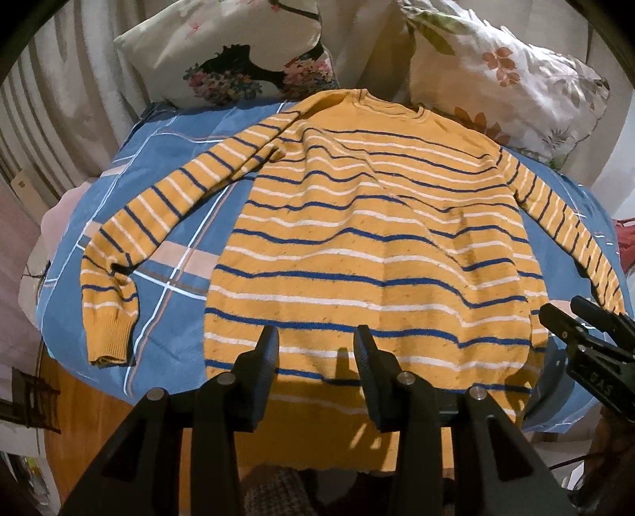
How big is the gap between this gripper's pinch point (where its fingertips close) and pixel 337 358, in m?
0.04

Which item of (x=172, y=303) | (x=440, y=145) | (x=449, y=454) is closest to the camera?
(x=449, y=454)

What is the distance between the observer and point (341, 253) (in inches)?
7.60

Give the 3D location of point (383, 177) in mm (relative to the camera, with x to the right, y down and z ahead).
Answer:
(77, -104, 265)

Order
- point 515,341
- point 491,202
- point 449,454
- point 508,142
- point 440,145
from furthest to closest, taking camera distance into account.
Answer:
point 508,142
point 440,145
point 491,202
point 515,341
point 449,454

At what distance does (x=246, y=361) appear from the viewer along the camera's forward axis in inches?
3.42

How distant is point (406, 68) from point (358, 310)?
0.45 metres

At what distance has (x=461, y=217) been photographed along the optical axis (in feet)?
0.74

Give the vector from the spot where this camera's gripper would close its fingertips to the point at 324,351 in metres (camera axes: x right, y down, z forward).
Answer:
(0.005, 0.023, 0.030)

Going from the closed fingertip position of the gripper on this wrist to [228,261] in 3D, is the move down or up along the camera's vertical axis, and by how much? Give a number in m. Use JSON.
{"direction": "up", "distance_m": 0.039}

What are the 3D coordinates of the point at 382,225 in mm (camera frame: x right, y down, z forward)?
(56, -35, 202)

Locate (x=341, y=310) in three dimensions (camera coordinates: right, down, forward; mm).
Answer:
(17, 32, 172)

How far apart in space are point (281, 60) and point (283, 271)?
1.169 feet

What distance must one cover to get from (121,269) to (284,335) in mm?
199

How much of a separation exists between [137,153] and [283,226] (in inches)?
13.18

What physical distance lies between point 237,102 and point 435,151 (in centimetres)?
35.8

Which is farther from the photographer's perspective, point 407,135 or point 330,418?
point 407,135

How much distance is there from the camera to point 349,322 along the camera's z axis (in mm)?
168

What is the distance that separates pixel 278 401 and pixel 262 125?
0.33 m

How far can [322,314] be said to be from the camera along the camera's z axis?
0.17m

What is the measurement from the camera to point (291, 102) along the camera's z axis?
1.203ft

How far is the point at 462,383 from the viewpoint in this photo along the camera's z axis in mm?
136

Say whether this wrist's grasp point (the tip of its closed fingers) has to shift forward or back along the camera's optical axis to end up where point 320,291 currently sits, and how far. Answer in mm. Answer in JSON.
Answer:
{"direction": "forward", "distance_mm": 49}

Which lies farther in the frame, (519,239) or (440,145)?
(440,145)

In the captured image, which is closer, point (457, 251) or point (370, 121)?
point (457, 251)

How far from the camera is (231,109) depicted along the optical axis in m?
0.36

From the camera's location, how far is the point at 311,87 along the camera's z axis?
14.13 inches
